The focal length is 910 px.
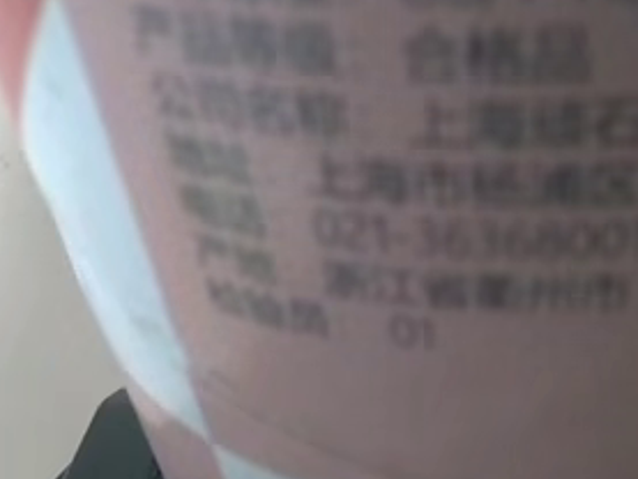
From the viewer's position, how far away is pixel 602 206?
4.4cm

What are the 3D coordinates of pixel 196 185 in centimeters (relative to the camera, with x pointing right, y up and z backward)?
(-0.6, 0.3, -5.1)

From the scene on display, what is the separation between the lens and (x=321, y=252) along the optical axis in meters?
0.05

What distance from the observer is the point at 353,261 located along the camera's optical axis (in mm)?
49

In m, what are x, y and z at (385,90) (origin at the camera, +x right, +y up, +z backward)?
(0.003, 0.007, -0.043)

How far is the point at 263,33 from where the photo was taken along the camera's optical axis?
1.73 inches

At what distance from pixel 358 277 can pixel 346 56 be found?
1.2cm

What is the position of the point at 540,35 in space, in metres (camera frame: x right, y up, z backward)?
(0.010, 0.009, -0.040)

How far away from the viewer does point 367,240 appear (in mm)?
48

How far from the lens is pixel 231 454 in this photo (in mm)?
53

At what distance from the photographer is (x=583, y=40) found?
1.57 inches

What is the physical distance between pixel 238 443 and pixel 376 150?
1.9cm

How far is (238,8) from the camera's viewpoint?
4.4cm

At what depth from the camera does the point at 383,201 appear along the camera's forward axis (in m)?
0.05
